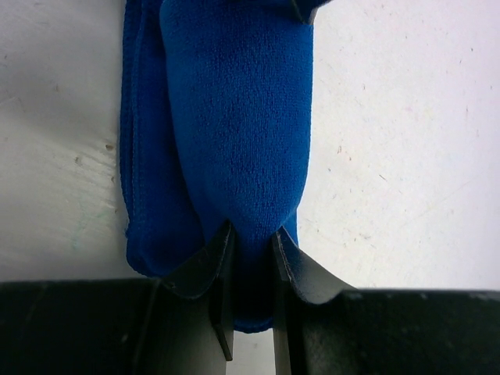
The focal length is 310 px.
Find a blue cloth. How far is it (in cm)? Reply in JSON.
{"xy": [216, 119], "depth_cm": 13.1}
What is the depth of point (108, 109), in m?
0.150
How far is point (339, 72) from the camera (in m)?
0.248
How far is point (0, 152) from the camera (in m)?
0.127
